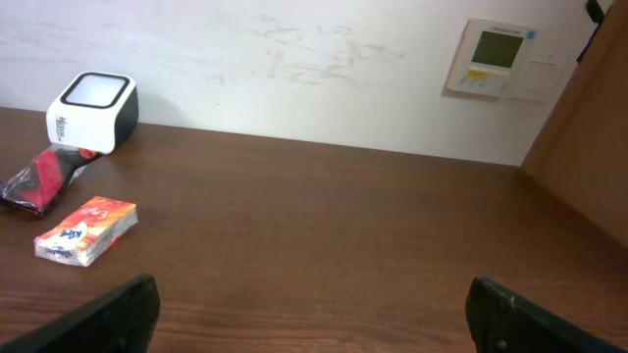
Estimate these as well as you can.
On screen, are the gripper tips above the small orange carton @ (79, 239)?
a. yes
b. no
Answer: b. no
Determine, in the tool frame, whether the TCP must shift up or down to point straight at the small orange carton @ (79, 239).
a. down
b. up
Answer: a. down
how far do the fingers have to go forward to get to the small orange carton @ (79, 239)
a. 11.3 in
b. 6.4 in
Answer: b. 6.4 in
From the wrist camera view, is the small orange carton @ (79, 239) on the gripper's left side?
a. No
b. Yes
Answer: b. Yes
